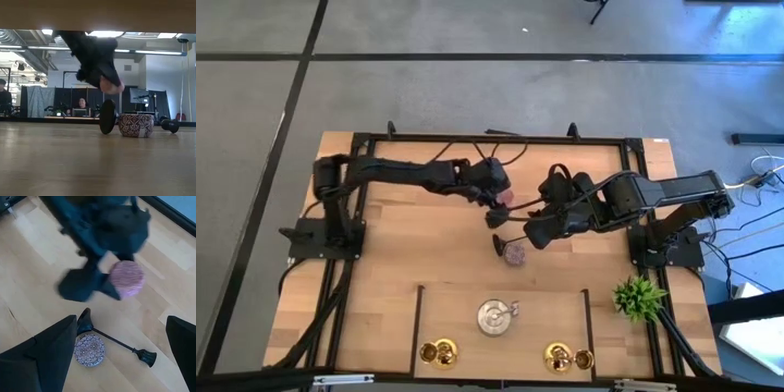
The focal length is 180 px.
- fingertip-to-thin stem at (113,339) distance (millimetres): 292
